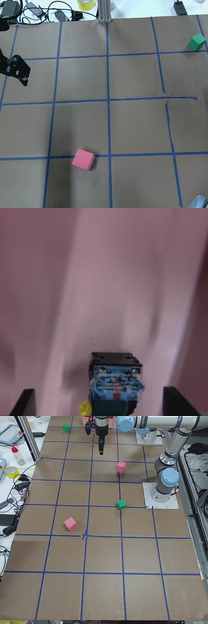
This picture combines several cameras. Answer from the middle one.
Lateral offset direction of the button at (117, 389) relative to the TCP: left or right?

right

